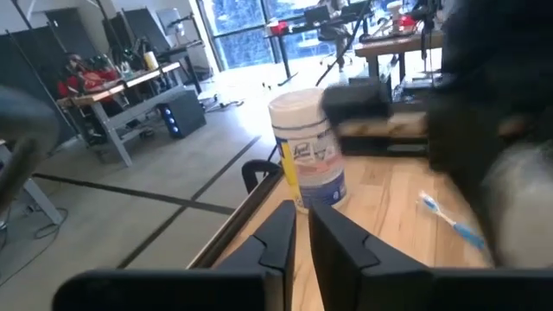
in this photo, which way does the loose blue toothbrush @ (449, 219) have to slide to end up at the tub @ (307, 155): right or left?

Left.

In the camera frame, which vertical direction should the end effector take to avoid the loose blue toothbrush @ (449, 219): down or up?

Up.

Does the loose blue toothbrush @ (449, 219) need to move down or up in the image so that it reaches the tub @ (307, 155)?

Up.

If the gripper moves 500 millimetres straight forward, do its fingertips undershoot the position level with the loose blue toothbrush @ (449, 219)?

No.

